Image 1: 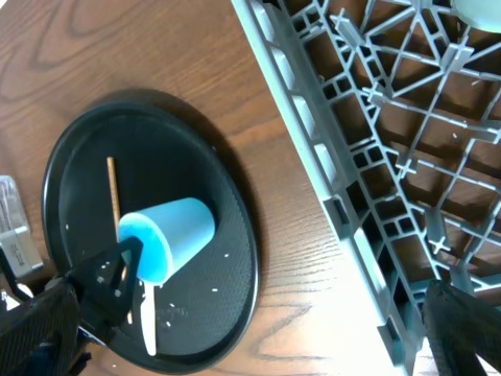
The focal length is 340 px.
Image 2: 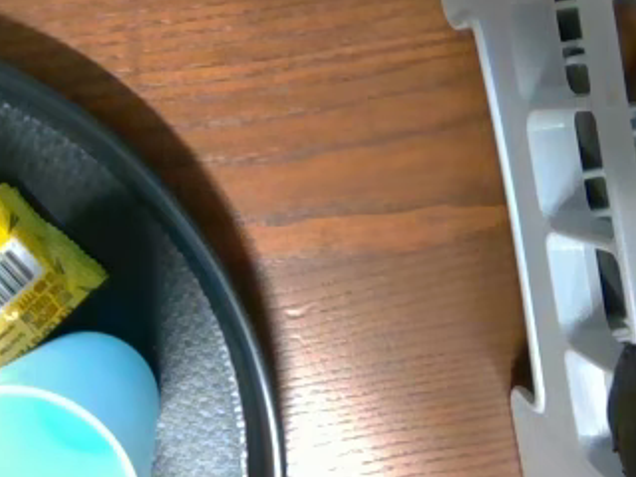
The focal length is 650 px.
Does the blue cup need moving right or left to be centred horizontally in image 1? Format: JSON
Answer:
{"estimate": "right"}
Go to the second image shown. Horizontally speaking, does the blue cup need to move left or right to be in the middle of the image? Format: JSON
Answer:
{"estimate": "right"}
